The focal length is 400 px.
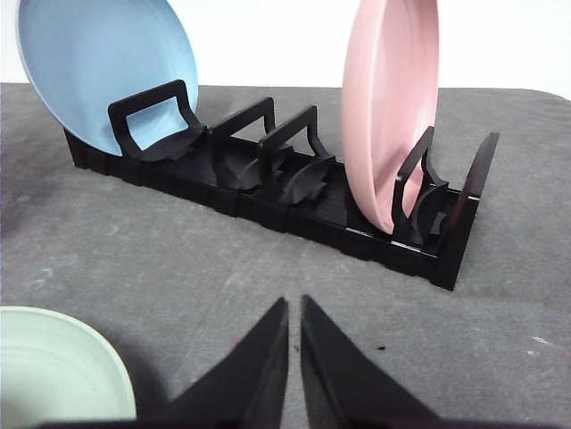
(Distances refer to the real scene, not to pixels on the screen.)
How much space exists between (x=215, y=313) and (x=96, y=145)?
225 millimetres

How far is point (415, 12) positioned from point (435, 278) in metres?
0.222

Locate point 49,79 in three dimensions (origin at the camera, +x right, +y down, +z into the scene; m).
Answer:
(-0.219, -0.120, 0.363)

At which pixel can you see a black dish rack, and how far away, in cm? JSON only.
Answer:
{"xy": [294, 201], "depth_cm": 35.3}

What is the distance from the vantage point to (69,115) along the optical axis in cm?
37.7

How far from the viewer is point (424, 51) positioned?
14.52 inches

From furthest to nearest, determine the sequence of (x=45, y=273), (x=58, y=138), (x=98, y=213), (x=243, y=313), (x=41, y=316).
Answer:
(x=58, y=138) → (x=98, y=213) → (x=45, y=273) → (x=243, y=313) → (x=41, y=316)

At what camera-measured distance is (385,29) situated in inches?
12.46

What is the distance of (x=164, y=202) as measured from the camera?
0.385 m

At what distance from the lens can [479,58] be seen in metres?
0.643

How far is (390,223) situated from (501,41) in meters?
0.492

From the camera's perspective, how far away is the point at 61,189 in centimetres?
40.2

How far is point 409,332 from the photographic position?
25.9cm

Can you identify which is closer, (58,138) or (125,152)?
(125,152)

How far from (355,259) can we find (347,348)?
0.796 ft

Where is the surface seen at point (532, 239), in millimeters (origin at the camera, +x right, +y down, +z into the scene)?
(201, 23, 342)

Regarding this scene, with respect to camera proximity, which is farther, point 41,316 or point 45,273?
point 45,273

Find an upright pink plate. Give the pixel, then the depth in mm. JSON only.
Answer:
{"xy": [388, 102], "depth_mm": 344}

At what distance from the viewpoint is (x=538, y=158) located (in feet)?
1.542

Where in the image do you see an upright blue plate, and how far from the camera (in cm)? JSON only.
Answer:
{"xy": [103, 67], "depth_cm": 41.9}
